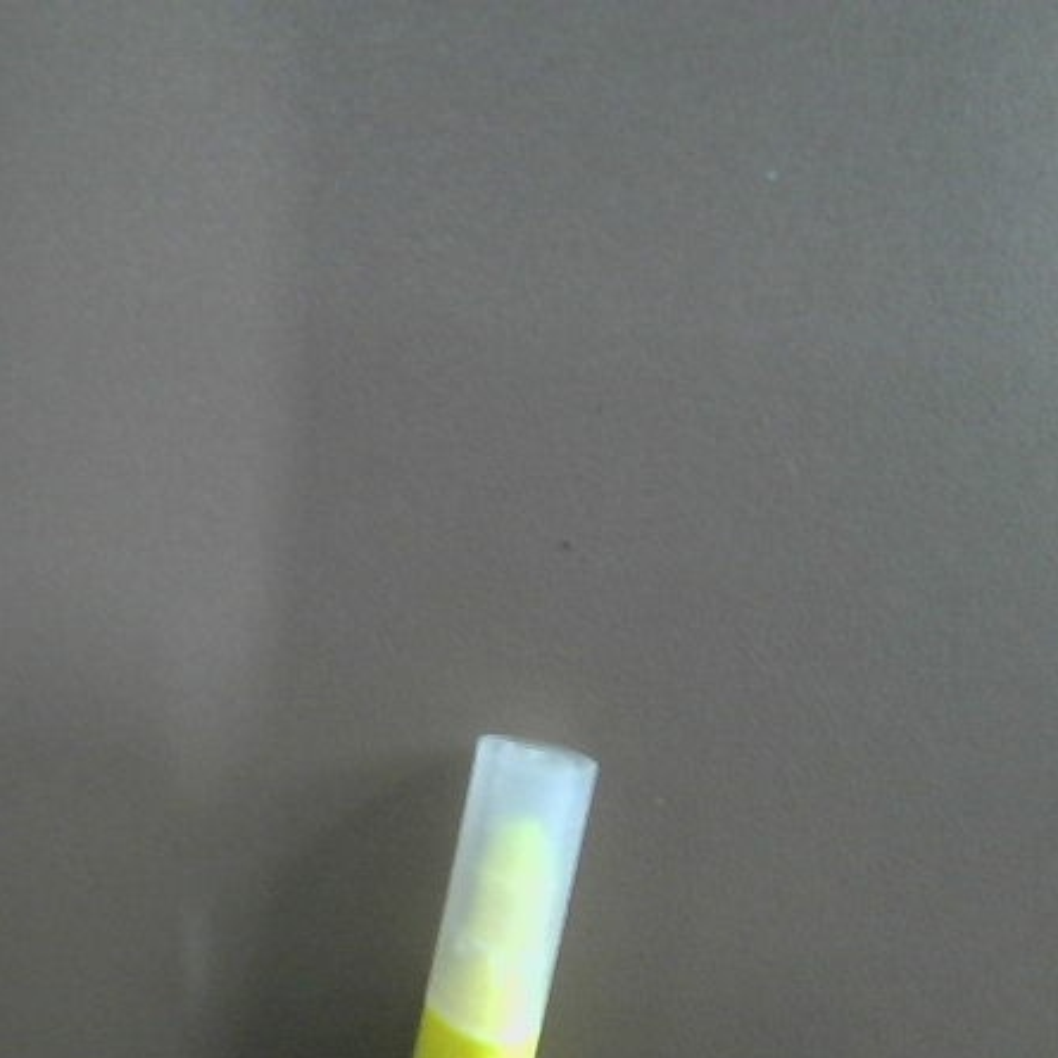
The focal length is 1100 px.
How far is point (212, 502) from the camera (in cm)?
15.1
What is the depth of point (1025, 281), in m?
0.148
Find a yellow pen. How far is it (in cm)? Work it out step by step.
Pixel: (529, 790)
Edges: (437, 935), (554, 959)
Apparent span = sqrt((554 - 437)**2 + (959 - 935)**2) = 119 px
Physical span ~ 1.6 cm
Depth = focal length * physical span / apparent span = 1100 * 1.6 / 119 = 14.8 cm
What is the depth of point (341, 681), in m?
0.152
